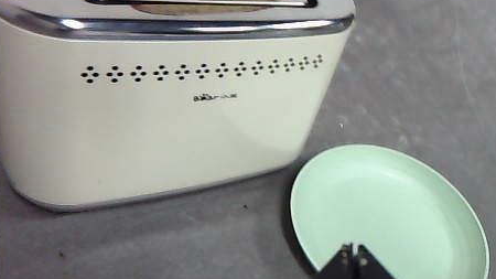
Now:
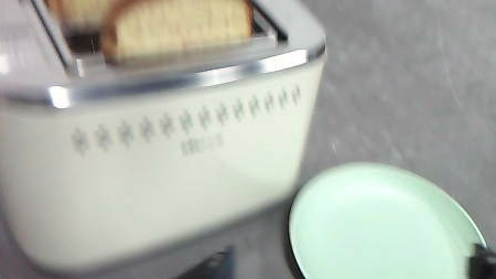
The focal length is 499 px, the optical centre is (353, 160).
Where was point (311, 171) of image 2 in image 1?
[317, 145]
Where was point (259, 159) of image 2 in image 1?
[269, 123]
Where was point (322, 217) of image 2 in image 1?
[324, 192]
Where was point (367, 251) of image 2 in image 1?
[366, 231]
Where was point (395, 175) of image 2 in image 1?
[400, 160]
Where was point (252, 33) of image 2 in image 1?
out of view
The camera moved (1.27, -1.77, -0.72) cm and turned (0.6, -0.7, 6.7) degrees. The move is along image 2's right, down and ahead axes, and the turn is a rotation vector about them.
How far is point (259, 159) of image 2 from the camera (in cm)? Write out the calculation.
Match in image 1: (269, 123)
Lens distortion: small
Without the rotation = (269, 123) rotated by (-0.6, 0.7, -6.7) degrees = (272, 138)
Disparity in y = 138 - 159 = -21 px
Pixels from centre = 138 - 160 = -22 px
Depth = (focal length * move down - pixels from centre * move ahead) / disparity = (499 * (-1.77) - (-22) * (-0.72)) / (-21) = (-883.23 - 15.84) / (-21) = -899.07 / (-21) = 42.8 cm
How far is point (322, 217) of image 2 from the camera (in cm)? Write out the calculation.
Match in image 1: (324, 192)
Lens distortion: small
Without the rotation = (324, 192) rotated by (-0.6, 0.7, -6.7) degrees = (334, 200)
Disparity in y = 200 - 217 = -17 px
Pixels from centre = 200 - 160 = 40 px
Depth = (focal length * move down - pixels from centre * move ahead) / disparity = (499 * (-1.77) - 40 * (-0.72)) / (-17) = (-883.23 - (-28.8)) / (-17) = -854.43 / (-17) = 50.3 cm
